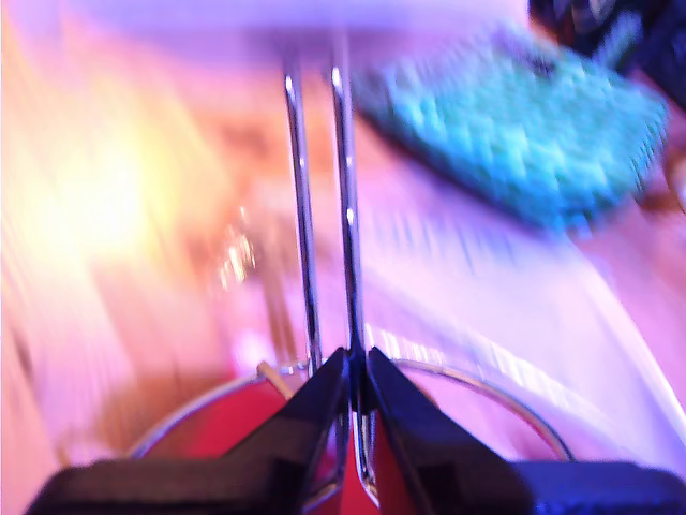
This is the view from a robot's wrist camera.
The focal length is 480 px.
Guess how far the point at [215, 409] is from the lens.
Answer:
0.236 m
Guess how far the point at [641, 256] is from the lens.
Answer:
0.312 m
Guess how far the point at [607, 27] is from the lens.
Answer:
0.352 m
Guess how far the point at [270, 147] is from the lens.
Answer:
0.324 m
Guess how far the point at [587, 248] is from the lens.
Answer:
0.310 m
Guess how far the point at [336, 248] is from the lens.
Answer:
0.290 m
